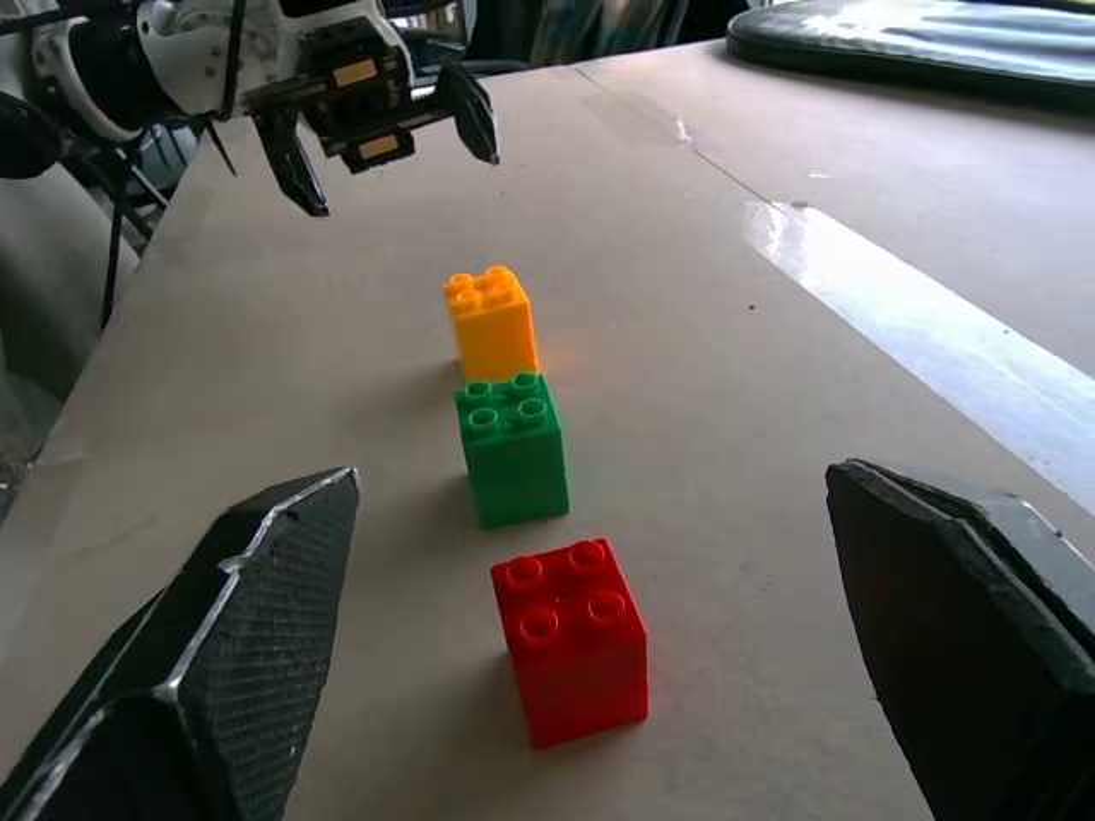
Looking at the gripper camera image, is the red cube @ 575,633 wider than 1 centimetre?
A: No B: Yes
B
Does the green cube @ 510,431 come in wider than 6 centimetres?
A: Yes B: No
B
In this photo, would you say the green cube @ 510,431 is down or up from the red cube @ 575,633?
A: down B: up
B
